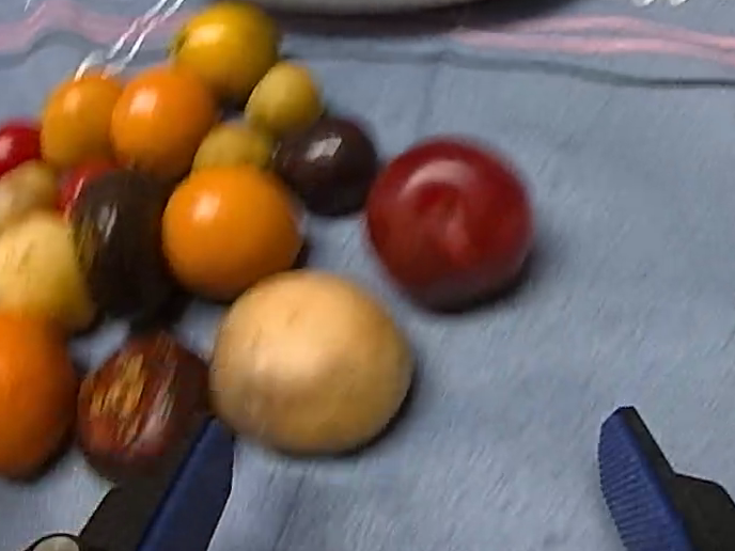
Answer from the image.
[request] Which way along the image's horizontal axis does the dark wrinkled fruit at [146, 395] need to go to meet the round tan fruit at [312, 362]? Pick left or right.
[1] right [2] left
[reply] 1
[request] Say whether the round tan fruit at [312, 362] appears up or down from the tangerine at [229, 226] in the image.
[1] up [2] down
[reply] 2
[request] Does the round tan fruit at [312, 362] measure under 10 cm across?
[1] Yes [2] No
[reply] 1
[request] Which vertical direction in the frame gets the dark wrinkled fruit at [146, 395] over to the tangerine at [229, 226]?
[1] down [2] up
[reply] 2
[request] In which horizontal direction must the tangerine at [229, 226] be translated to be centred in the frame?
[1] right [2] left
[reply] 1
